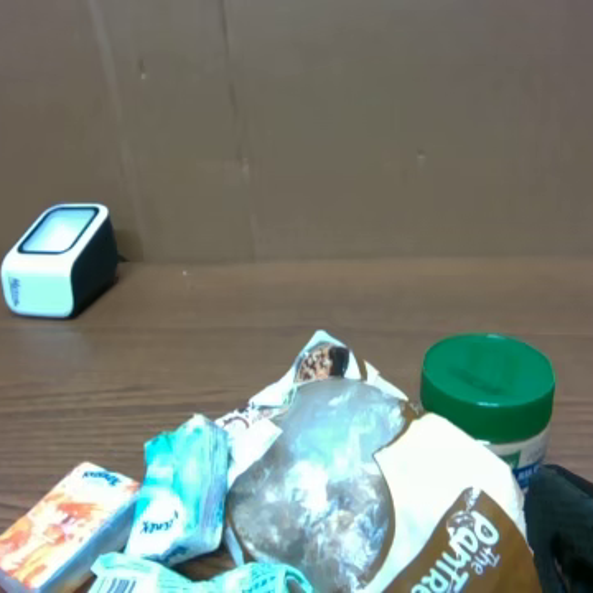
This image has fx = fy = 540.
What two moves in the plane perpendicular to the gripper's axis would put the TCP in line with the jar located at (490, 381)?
11.1 centimetres right / 8.2 centimetres down
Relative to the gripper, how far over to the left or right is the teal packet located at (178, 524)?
4.7 centimetres left
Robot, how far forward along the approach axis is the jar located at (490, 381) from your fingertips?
15.7 centimetres
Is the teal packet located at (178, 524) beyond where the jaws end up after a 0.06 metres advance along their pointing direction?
yes
